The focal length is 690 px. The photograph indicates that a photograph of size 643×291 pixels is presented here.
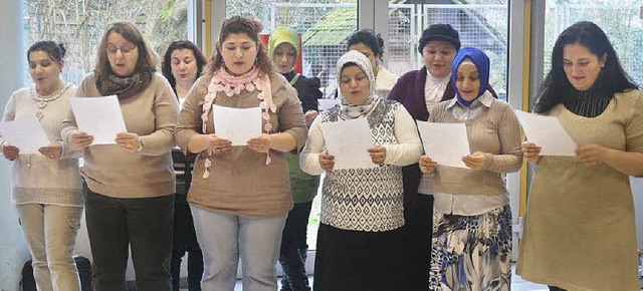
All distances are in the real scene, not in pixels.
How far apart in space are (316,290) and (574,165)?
1076 mm

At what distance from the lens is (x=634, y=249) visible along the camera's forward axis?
2.35 meters

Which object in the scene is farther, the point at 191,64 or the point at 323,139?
the point at 191,64

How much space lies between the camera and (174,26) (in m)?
3.94

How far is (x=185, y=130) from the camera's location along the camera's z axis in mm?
2580

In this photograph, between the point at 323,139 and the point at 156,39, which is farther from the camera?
the point at 156,39

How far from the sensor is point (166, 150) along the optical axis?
105 inches

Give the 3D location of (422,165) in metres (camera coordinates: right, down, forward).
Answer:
(0.37, 0.07, 2.52)

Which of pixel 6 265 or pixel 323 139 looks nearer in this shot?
pixel 323 139

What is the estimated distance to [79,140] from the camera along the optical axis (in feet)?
8.43

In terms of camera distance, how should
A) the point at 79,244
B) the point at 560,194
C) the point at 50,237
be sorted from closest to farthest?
1. the point at 560,194
2. the point at 50,237
3. the point at 79,244

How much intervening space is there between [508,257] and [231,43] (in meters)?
1.31

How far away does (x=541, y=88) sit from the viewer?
258 cm

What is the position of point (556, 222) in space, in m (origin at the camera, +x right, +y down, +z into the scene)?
(0.83, 0.27, 2.42)

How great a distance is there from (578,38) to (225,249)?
4.83 feet

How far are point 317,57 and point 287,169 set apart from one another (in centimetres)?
159

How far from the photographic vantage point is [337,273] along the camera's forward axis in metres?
2.64

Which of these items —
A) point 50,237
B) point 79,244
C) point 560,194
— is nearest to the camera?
point 560,194

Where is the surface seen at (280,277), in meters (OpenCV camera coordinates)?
(-0.25, 0.81, 4.19)

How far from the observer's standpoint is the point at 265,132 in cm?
259

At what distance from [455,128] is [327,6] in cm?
193

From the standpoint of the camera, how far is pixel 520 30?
420cm

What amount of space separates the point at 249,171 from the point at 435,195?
712mm
